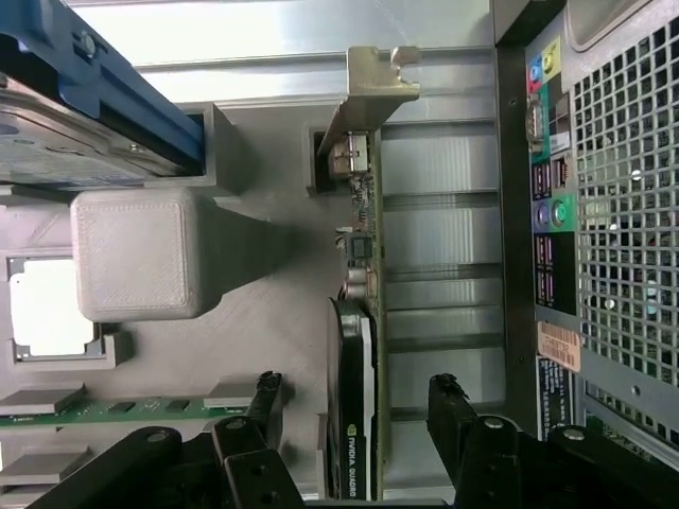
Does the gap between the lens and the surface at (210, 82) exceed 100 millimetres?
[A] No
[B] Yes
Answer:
B
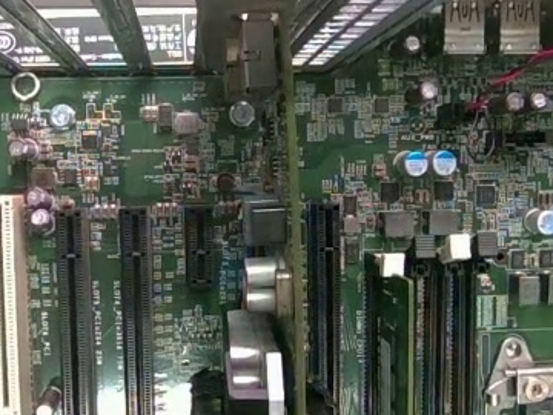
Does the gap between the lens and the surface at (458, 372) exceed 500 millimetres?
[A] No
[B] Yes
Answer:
A
